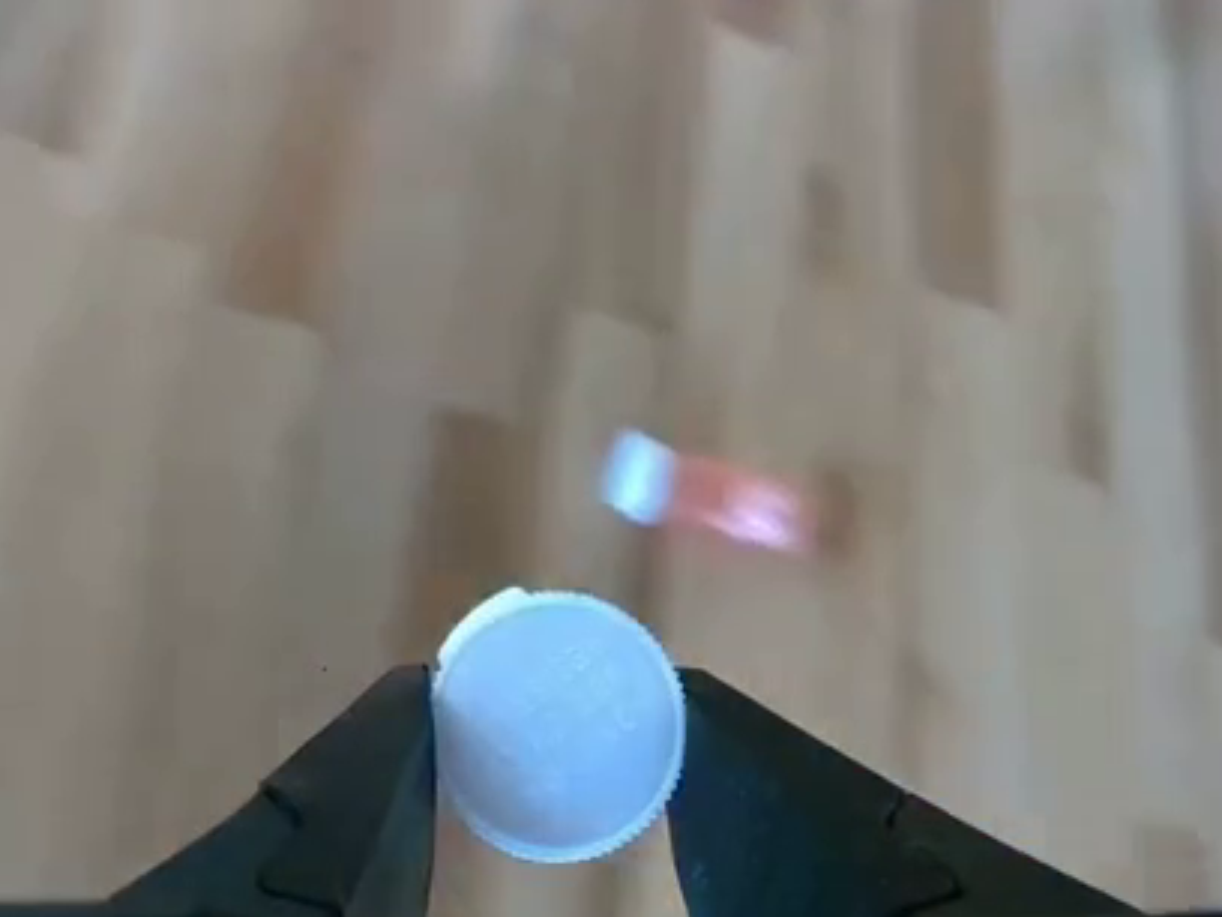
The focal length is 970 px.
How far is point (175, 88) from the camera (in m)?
0.34
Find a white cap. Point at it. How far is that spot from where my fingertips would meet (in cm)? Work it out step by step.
Where the fingertips would meet: at (566, 717), depth ≈ 11.0 cm
White cap: at (552, 690), depth ≈ 9.6 cm
Ahead = object depth - fingertip depth = 9.6 - 11.0 = -1.4 cm
Right of the fingertips ≈ -0.3 cm
Down from the fingertips ≈ -0.5 cm
Distance = √(ahead² + right² + down²) = √((-1.4)² + (-0.3)² + (-0.5)²) = 1.5 cm
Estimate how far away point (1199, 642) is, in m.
0.37
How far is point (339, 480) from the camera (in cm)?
31.8
